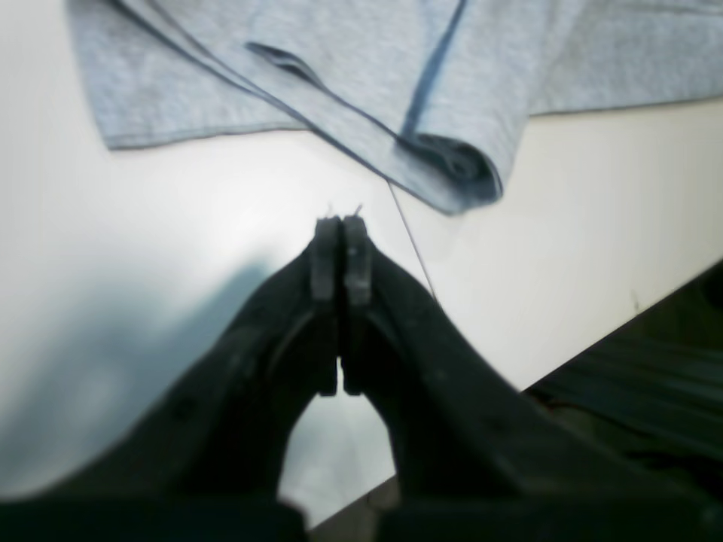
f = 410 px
is point column 358, row 46 more distant from the lens than point column 556, row 150
Format: JSON
Answer: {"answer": false}
Has point column 472, row 313 got more than 91mm of space between it and the camera? Format: JSON
Answer: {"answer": true}
Tell me the distance from the camera to point column 424, row 26. (in millimetres) Format: JSON
Answer: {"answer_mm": 198}
